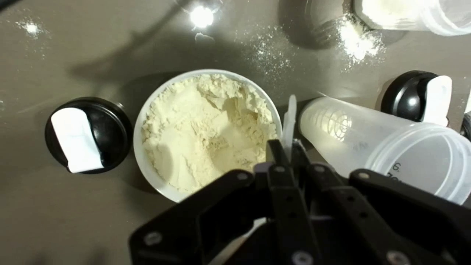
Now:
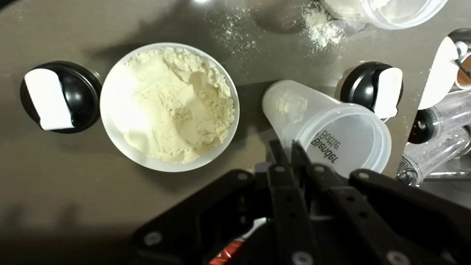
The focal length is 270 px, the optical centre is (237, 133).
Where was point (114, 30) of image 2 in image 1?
[141, 60]
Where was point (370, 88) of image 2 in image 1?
[414, 99]
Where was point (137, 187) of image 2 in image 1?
hidden
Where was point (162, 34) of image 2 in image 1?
[191, 60]
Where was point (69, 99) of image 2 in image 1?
[97, 137]
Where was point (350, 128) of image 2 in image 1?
[414, 147]
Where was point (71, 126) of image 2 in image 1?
[101, 166]
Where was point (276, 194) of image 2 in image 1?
on the gripper
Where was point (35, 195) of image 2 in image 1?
[61, 242]
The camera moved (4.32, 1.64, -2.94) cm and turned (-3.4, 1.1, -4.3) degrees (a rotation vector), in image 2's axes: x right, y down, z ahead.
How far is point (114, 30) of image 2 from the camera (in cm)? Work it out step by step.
In image 1: (141, 60)
Lens distortion: small
Corrected for the turn = (141, 60) rotated by (3.4, -1.1, 4.3) degrees = (140, 35)
Parallax in x = 140 - 114 = 26 px
Pixels from centre = 140 - 237 = -97 px
Depth = (focal length · move right - pixels from centre · move ahead) / parallax = (270 · 4.32 - (-97) · (-2.94)) / 26 = (1166.4 - 285.18) / 26 = 881.22 / 26 = 33.9 cm
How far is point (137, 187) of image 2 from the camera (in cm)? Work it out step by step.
In image 1: hidden, so can't triangulate
Depth by eye ≈ 43.5 cm
